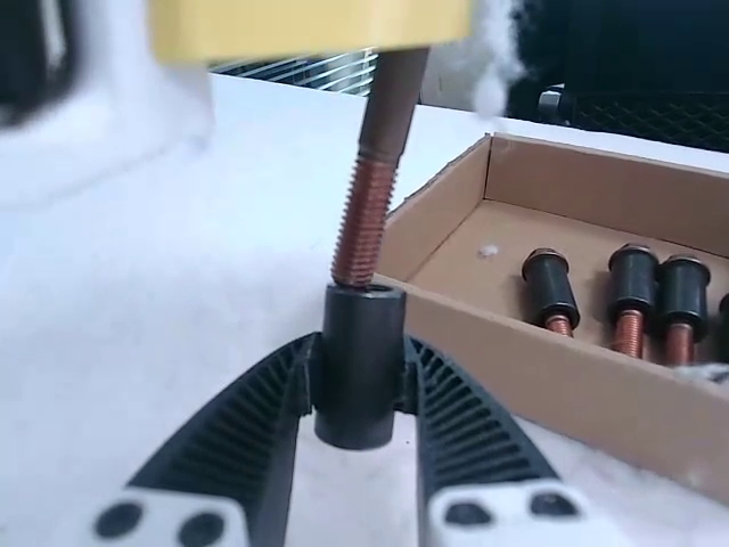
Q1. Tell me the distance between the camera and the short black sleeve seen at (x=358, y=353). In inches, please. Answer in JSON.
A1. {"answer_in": 4.7}

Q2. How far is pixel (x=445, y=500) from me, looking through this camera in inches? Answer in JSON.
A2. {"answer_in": 3.0}

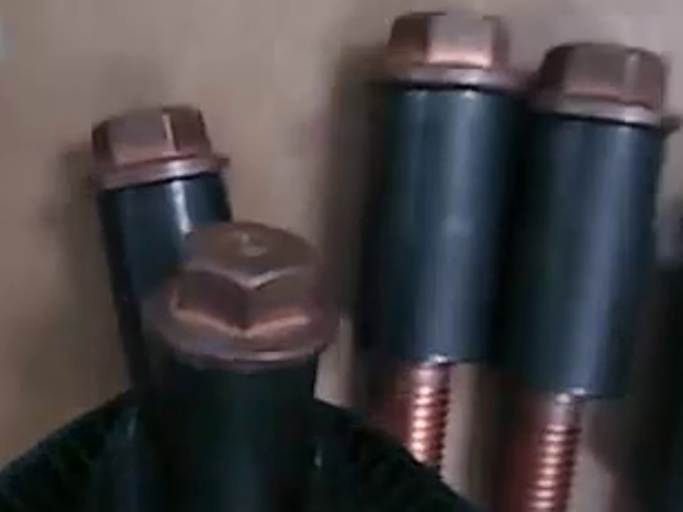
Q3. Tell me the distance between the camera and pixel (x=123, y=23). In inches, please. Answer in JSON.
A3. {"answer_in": 5.6}

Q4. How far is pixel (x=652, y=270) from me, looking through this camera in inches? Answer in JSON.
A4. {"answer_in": 5.8}

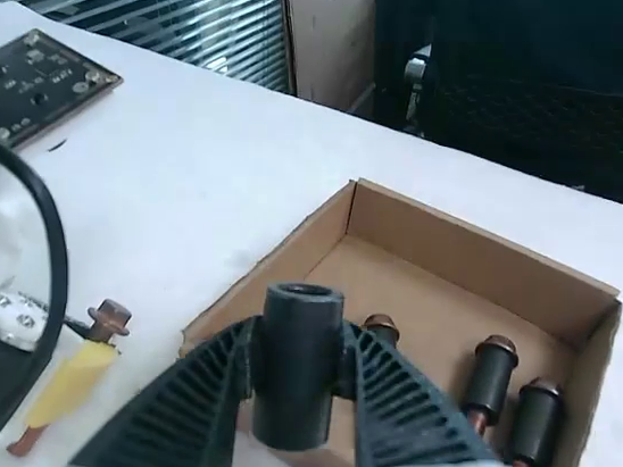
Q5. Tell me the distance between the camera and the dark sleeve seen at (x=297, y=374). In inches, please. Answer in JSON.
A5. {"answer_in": 4.7}

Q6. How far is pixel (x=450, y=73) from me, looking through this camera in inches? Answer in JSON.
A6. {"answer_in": 26.8}

